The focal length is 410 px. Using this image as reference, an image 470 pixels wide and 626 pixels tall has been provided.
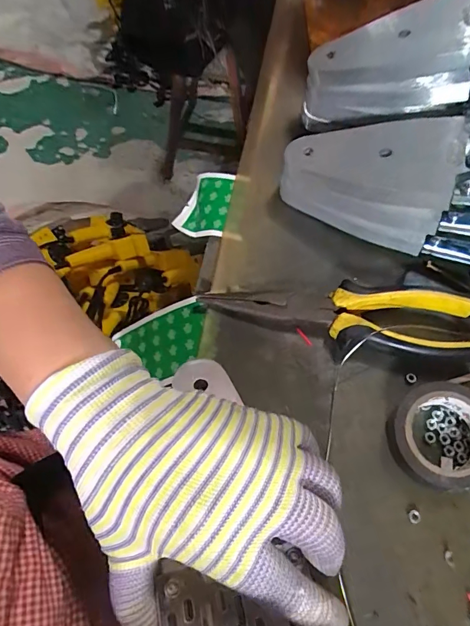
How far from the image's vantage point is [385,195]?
0.275 meters

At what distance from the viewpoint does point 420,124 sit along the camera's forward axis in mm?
286

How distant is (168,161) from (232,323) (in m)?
1.277

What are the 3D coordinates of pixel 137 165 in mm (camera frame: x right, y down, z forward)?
(-310, -465, 1439)

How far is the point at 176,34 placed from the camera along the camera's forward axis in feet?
2.635

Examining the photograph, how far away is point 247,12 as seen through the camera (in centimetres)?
64.4

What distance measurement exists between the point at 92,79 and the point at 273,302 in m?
1.586

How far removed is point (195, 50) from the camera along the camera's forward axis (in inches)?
33.80

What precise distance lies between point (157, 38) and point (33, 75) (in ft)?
2.862

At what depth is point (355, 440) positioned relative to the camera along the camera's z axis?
0.243 metres

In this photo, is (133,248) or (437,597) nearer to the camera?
(437,597)

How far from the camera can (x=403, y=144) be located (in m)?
0.283

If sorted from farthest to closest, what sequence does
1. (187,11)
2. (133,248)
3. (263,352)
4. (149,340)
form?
1. (133,248)
2. (187,11)
3. (149,340)
4. (263,352)

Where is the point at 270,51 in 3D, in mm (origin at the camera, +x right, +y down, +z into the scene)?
(38, -250, 434)

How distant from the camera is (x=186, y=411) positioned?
0.633ft

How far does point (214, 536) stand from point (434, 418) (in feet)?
0.549

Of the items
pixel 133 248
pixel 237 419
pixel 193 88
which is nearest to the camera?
pixel 237 419

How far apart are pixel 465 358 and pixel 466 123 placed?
153 millimetres

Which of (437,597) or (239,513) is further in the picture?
(437,597)

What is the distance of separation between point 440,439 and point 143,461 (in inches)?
7.24

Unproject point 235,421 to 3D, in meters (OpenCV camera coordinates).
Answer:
(0.001, 0.054, 0.192)

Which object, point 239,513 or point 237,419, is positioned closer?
point 239,513

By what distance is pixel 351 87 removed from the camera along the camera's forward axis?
323 millimetres
